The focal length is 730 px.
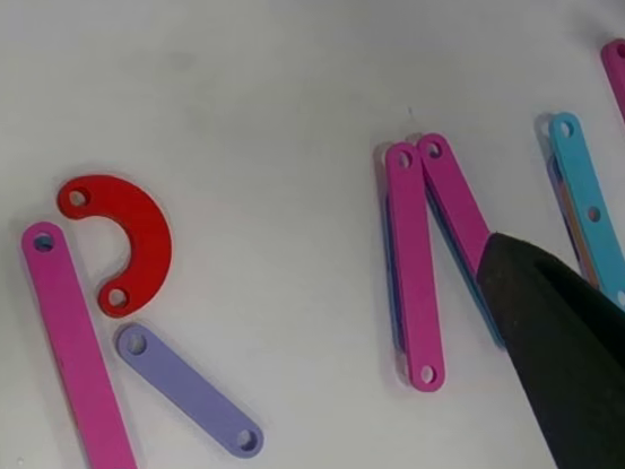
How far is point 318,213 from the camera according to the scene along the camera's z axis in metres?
0.391

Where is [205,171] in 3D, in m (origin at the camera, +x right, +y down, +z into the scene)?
(-0.054, -0.032, 0.366)

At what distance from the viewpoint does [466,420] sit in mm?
409

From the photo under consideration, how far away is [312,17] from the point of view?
41.0 cm

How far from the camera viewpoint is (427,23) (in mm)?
444

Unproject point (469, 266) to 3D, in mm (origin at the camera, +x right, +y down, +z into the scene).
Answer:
(80, 18, 417)

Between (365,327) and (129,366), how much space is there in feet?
0.418

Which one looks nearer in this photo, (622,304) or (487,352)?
(487,352)

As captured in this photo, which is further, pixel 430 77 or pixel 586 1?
pixel 586 1

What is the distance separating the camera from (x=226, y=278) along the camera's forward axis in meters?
0.361

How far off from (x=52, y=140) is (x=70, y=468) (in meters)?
0.154

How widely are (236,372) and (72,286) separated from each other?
9.2 centimetres

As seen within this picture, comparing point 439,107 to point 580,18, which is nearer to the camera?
point 439,107

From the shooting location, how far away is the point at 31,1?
0.342m

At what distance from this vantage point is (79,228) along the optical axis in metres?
0.332

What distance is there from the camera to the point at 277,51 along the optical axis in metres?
0.397

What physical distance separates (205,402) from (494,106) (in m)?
0.241

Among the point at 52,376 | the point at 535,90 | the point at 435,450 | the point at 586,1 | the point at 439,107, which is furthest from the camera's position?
the point at 586,1

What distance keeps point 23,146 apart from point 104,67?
5.8 cm

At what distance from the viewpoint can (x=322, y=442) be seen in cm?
37.0

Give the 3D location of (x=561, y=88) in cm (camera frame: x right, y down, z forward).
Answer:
(14.1, -8.4, 47.8)

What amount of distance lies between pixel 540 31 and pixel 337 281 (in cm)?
20.6

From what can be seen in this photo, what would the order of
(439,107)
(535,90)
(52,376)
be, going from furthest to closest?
(535,90)
(439,107)
(52,376)
